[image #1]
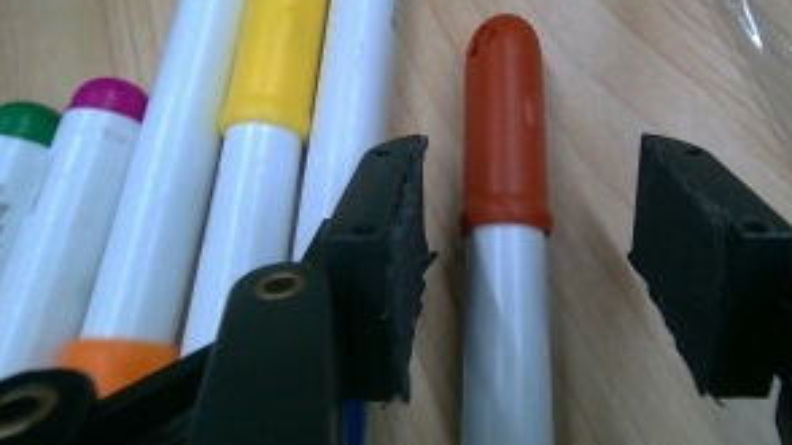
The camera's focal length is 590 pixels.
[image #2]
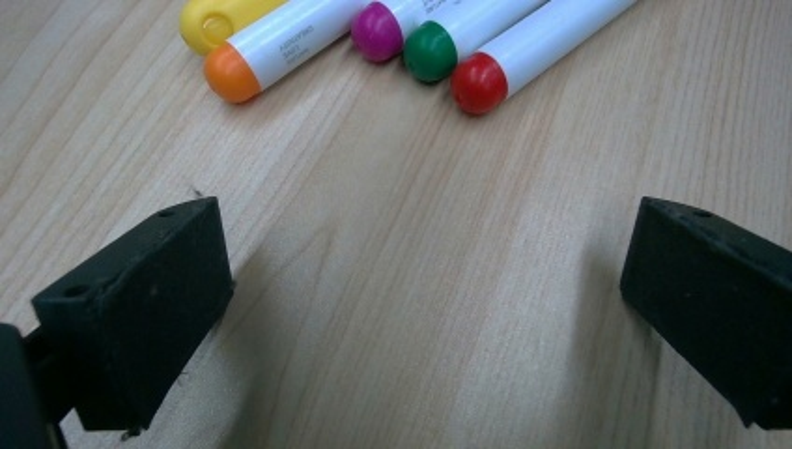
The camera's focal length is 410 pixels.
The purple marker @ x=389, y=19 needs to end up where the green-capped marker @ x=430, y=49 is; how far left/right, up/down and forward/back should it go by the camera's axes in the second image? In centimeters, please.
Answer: right by 1.1, down by 0.9 and back by 0.2
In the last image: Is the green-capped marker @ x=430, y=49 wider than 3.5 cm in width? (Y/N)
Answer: N
